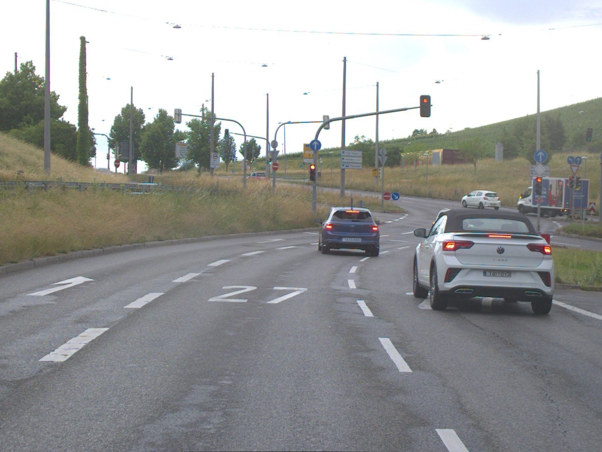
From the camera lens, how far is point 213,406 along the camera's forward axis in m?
9.69

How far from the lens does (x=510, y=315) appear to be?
19721 millimetres

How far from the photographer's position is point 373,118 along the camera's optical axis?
2509 inches

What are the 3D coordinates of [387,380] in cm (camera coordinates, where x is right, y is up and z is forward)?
(76, -135, 1137)

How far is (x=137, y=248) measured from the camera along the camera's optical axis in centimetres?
3587

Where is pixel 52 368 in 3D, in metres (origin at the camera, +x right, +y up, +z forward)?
(-2.24, -1.28, 11.58)

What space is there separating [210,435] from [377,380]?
3.06 m

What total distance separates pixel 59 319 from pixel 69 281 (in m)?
6.88

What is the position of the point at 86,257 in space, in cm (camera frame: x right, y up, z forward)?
(-506, -73, 3031)

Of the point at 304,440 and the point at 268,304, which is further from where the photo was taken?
the point at 268,304

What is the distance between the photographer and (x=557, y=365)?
1307cm

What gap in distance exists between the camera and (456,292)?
1846 cm

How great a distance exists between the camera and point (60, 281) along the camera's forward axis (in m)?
23.2

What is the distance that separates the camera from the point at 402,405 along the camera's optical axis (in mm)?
9963

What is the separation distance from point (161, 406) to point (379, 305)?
35.4ft

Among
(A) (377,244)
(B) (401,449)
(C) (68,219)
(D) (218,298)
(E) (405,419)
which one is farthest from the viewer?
(A) (377,244)

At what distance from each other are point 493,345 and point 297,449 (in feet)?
23.3

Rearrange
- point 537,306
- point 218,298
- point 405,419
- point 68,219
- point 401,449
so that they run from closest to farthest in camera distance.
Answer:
point 401,449
point 405,419
point 537,306
point 218,298
point 68,219

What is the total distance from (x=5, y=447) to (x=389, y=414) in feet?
9.35

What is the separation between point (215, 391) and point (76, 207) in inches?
1110

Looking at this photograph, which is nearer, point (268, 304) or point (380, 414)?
point (380, 414)

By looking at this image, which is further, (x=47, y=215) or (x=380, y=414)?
(x=47, y=215)

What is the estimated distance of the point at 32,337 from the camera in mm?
14242
